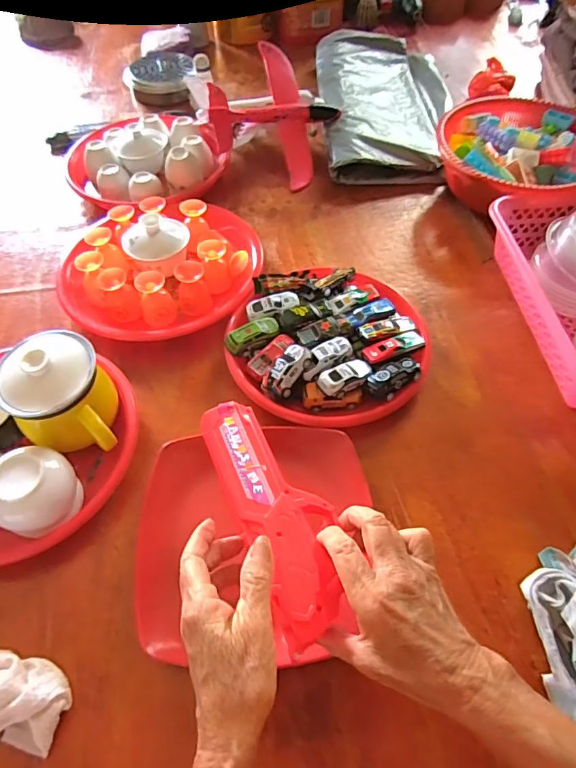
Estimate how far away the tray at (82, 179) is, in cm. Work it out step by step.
Endpoints: (66, 176), (228, 155)
Real size ≈ 25.8 cm
Apparent size = √((228 − 66)² + (176 − 155)²) = 163 px
Focal length ≈ 480 px
Distance = focal length × real size ÷ apparent size = 480 × 25.8 ÷ 163 = 76.0 cm
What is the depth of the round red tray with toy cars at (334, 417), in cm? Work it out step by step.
Endpoints: (224, 351), (431, 350)
Real size ≈ 23.8 cm
Apparent size = √((431 − 224)² + (351 − 350)²) = 207 px
Distance = focal length × real size ÷ apparent size = 480 × 23.8 ÷ 207 = 55.2 cm
